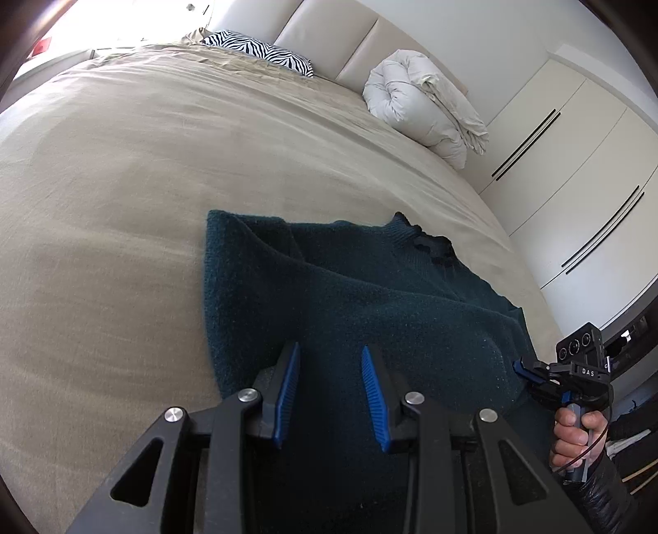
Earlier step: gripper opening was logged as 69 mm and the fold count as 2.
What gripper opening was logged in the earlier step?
69 mm

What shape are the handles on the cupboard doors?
They are long, thin, straight bars.

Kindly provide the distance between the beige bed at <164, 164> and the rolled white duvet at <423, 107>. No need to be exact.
1178 millimeters

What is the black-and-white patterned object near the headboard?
It looks like a pillow with a black-and-white pattern.

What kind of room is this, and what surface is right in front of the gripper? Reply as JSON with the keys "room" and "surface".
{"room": "bedroom", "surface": "bed"}

